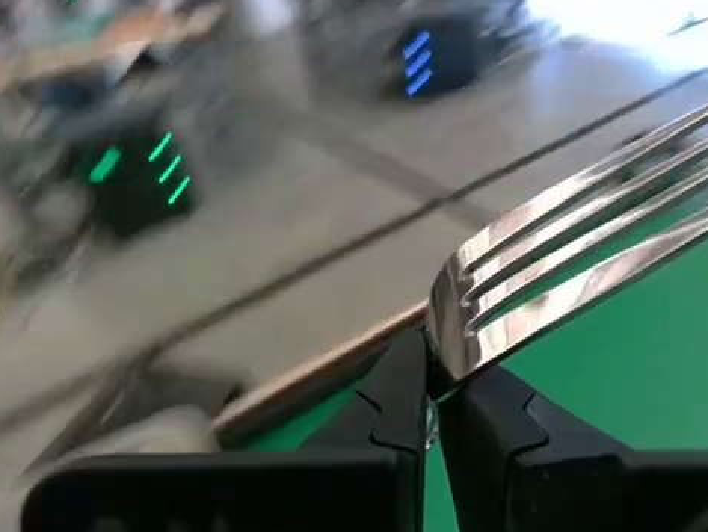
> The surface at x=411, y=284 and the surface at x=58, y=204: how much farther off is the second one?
approx. 0.75 m
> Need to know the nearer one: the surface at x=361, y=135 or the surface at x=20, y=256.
the surface at x=20, y=256
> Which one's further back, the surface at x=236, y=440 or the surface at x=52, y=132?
the surface at x=52, y=132
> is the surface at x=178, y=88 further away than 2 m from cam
yes
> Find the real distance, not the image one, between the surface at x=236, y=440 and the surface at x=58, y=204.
approx. 2.63 m
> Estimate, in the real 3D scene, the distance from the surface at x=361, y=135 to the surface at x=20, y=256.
approx. 1.95 m
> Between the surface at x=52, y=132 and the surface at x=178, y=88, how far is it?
approx. 0.62 m
